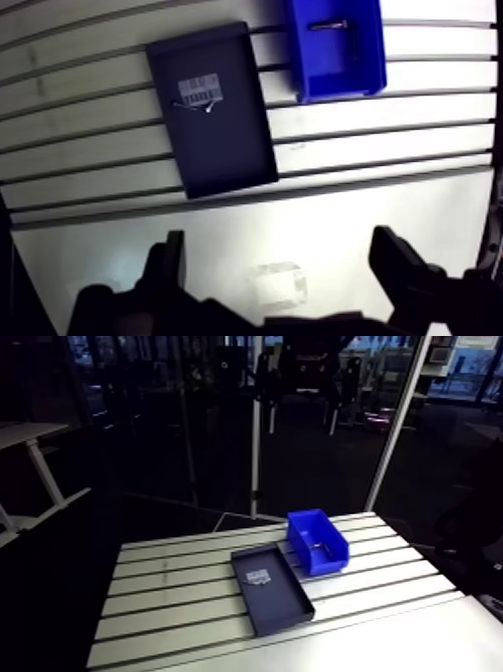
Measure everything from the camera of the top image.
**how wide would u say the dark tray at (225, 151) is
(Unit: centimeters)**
12.9 cm

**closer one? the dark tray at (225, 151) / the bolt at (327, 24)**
The bolt

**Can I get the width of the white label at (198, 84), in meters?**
0.036 m

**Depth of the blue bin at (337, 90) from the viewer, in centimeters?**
44.8 cm

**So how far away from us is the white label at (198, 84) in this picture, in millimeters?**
475 mm

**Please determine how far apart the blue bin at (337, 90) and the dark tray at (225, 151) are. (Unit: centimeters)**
16.8 cm

